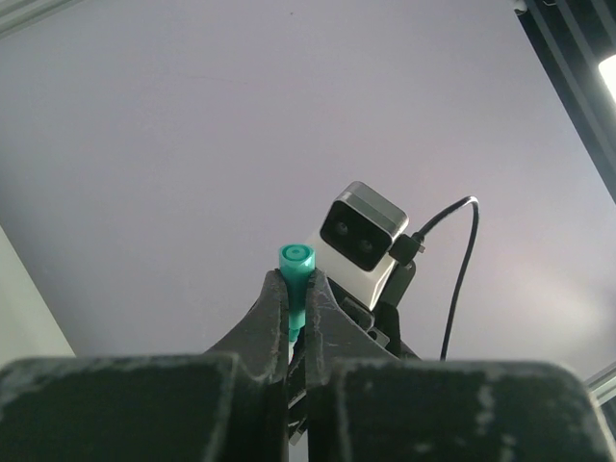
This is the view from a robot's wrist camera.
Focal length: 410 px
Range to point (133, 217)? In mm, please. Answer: The camera is 669 mm from point (133, 217).
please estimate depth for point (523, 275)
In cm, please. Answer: Roughly 75.2 cm.
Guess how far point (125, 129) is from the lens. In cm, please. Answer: It's about 66.9 cm away.
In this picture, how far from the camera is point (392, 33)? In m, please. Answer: Its depth is about 0.729 m.
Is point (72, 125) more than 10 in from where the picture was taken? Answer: Yes
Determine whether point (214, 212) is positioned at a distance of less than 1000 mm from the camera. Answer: Yes
